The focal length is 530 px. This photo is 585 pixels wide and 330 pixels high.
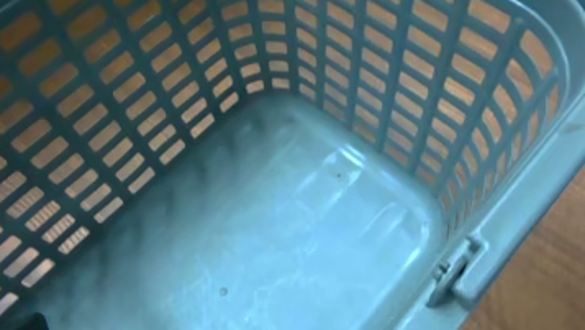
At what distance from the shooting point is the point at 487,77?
0.314 m

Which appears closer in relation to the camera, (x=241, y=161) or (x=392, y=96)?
(x=392, y=96)

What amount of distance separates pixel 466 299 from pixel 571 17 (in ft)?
0.483

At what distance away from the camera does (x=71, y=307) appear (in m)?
0.449

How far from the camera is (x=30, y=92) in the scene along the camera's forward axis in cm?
34.6

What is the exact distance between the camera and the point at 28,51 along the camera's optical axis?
32.8cm

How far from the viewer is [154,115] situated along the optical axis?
1.556 ft

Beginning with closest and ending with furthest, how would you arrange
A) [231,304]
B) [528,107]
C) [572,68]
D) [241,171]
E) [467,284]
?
[467,284]
[572,68]
[528,107]
[231,304]
[241,171]

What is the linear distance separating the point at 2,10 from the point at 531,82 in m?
0.297

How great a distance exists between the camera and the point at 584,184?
0.480 m

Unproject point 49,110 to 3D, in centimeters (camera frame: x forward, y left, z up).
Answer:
(36.5, 16.2, 3.6)

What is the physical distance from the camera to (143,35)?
38.4 cm

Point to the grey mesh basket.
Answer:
(569, 38)

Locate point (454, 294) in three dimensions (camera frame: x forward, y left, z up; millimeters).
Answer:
(178, -55, -44)

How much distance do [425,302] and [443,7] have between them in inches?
7.53

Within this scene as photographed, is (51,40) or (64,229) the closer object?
(51,40)

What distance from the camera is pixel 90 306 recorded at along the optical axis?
0.448 metres

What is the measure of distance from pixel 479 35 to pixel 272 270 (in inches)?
10.06
